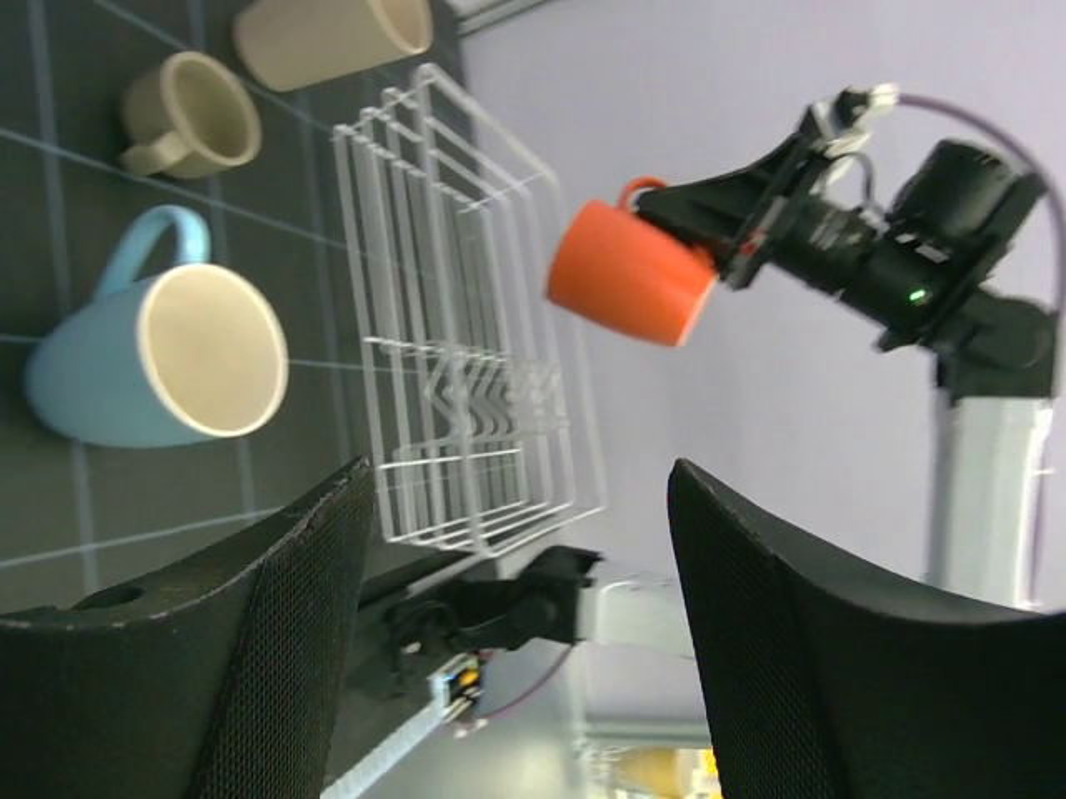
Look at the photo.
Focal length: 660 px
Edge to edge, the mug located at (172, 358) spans 9.5 cm.
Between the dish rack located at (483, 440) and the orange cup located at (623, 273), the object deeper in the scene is the dish rack.
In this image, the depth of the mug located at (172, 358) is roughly 35.9 cm.
